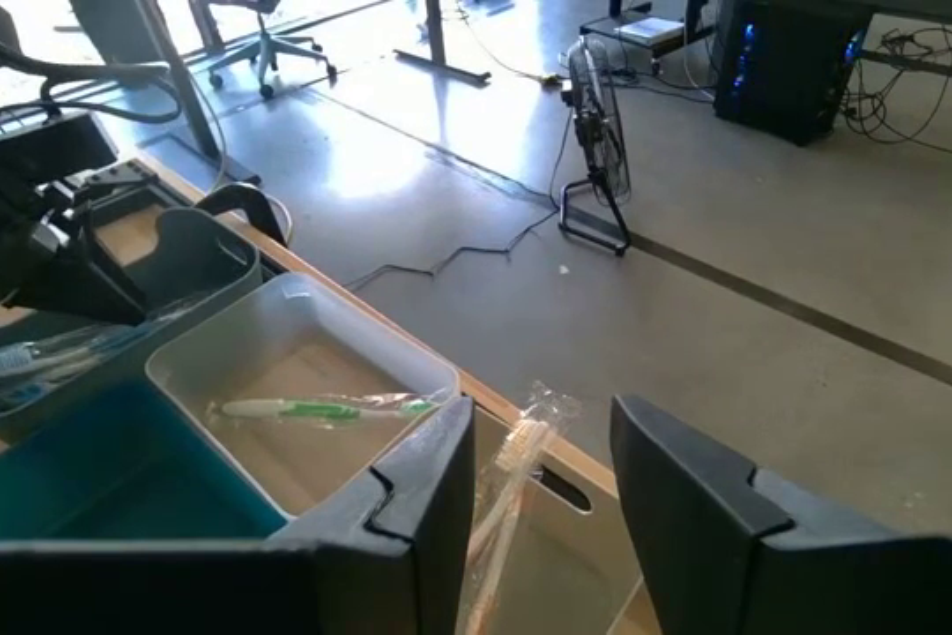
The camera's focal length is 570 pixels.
1. Am I, at my fingertips, closer than 20 cm to the green toothbrush at (312,410)?
Nope
